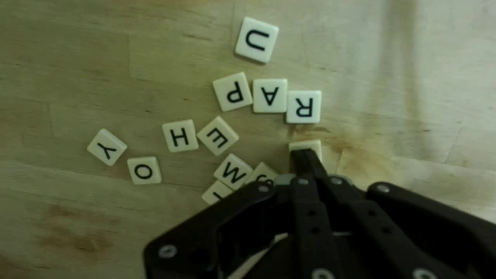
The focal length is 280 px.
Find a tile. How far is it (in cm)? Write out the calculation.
Pixel: (107, 147)
Edges: (94, 137), (119, 156)
Size in the image = √((119 - 94)² + (156 - 137)²) = 31 px
Actual size ≈ 1.9 cm
Depth = focal length × actual size / size in the image = 280 × 1.9 / 31 = 17.2 cm
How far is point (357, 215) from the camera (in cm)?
9.6
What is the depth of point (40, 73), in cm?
16.7
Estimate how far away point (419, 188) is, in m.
0.177
